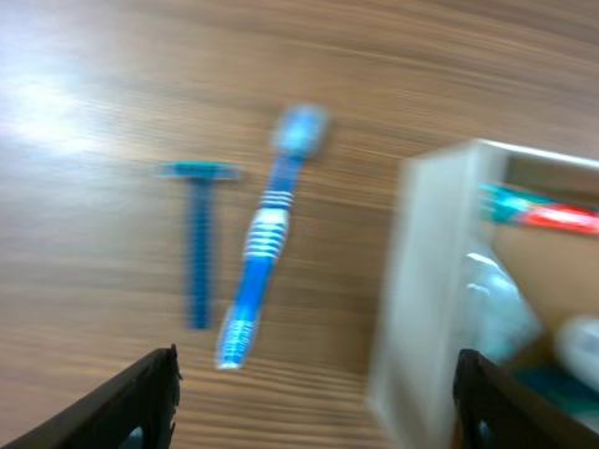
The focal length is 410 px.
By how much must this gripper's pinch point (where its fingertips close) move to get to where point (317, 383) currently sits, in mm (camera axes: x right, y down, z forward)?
(10, 84, 205)

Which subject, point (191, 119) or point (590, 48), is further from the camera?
point (590, 48)

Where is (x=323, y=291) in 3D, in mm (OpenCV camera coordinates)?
(18, 49, 297)

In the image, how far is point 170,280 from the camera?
287 millimetres

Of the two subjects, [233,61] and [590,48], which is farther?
[590,48]

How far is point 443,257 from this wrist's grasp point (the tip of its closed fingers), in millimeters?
151

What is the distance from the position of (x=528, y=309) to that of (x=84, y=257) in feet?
1.089

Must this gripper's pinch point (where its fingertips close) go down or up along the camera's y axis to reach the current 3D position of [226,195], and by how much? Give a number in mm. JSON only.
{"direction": "up", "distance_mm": 54}

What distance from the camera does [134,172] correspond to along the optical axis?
281 mm

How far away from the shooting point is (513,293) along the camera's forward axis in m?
0.284

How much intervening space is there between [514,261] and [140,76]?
1.006 ft

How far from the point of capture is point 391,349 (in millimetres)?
288

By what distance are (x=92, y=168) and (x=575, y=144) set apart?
0.361 metres

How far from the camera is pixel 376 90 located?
0.962 ft

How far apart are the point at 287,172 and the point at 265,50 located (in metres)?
0.087

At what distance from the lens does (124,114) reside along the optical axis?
0.915 ft

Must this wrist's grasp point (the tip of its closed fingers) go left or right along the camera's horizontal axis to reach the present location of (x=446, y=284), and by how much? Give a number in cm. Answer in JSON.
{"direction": "right", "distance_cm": 7.6}

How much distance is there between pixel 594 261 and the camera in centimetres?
31.5

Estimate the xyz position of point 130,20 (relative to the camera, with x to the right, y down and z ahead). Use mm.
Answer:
(-113, -137, 276)

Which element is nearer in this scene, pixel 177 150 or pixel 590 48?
pixel 177 150

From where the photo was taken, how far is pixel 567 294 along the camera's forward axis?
31.4cm

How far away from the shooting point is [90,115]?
277mm

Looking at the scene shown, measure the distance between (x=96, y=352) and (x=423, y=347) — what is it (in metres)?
0.219

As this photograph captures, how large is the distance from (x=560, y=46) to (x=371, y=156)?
176mm

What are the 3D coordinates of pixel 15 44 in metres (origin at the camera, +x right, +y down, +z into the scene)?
(-0.185, -0.118, 0.271)
